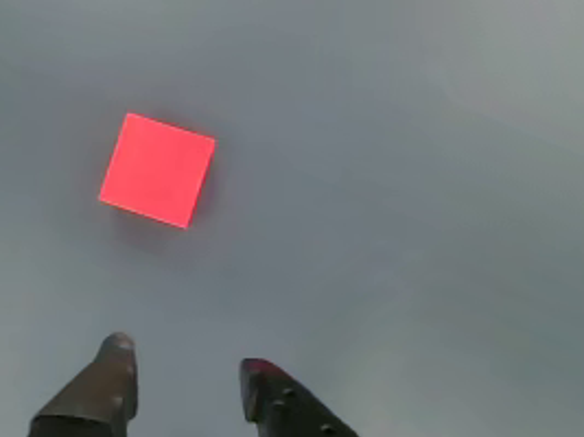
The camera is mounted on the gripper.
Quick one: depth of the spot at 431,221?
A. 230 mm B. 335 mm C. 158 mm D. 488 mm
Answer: A
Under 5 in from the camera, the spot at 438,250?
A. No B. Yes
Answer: A
